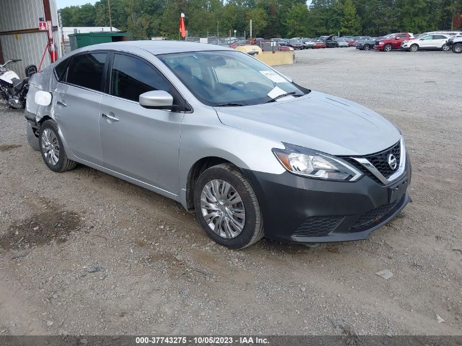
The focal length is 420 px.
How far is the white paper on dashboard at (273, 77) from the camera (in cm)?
462.5
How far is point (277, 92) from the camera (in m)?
4.234
